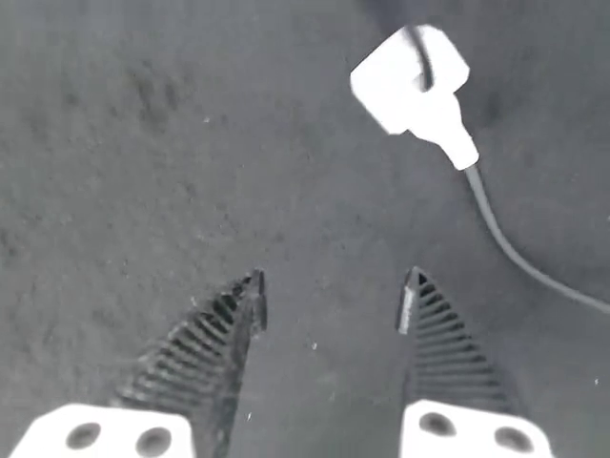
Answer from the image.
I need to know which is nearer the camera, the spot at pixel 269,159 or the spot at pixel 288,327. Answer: The spot at pixel 269,159.
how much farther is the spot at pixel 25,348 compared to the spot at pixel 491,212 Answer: About 37 millimetres.
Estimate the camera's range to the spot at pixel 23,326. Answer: About 214 millimetres.
